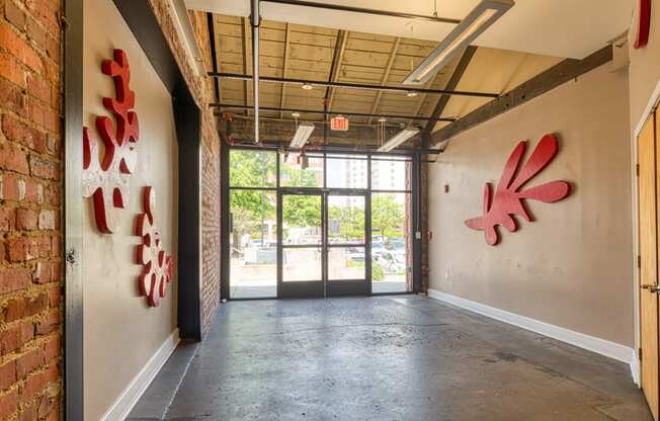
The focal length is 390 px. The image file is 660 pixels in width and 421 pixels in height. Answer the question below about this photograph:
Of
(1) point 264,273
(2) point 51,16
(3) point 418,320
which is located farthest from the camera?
(1) point 264,273

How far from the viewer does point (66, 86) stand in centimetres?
154

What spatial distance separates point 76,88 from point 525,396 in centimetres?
382

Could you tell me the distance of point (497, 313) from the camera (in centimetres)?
620

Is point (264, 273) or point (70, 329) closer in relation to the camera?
point (70, 329)

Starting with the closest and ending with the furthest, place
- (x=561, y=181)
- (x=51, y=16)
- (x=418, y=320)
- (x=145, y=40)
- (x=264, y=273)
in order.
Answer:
(x=51, y=16) → (x=145, y=40) → (x=561, y=181) → (x=418, y=320) → (x=264, y=273)

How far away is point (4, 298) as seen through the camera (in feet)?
3.96

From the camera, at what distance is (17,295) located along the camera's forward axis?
4.19 ft

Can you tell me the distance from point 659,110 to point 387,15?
2471 mm

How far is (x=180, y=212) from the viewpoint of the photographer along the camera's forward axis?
470 cm

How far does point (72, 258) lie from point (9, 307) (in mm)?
397

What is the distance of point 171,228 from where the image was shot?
441cm

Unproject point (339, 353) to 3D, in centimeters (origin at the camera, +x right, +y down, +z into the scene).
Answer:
(11, 163, 442)

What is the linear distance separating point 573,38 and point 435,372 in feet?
12.5

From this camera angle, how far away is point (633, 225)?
3943 mm

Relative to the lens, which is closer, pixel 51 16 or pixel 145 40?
pixel 51 16

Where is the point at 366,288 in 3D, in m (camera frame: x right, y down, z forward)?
(0.82, 1.74, 8.59)

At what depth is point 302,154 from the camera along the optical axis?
8.12 m

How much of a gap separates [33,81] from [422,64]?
10.9ft

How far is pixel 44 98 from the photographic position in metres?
1.41

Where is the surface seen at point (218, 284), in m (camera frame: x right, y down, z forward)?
(-2.10, 1.40, 7.28)

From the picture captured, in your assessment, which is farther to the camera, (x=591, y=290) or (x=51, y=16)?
(x=591, y=290)

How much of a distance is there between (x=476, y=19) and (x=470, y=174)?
4.44 meters
